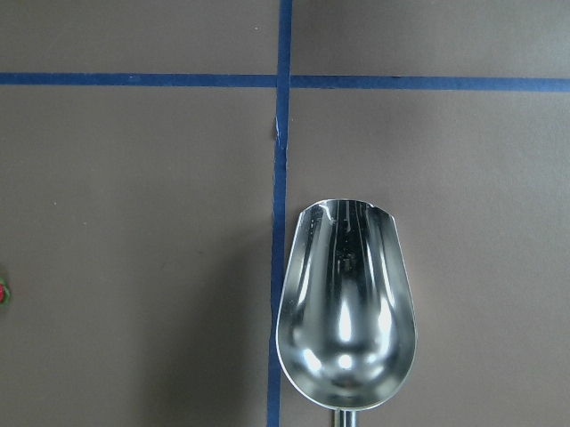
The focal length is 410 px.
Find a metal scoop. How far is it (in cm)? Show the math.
Pixel: (346, 307)
Edge pixels: (278, 313), (414, 313)
Size in pixels = 414 - 278 = 136 px
Real size: about 10.1 cm
Distance from the camera = focal length * real size / size in pixels = 410 * 10.1 / 136 = 30.4 cm
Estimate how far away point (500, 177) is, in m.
0.325
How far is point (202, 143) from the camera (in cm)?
33.4
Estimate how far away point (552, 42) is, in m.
0.323
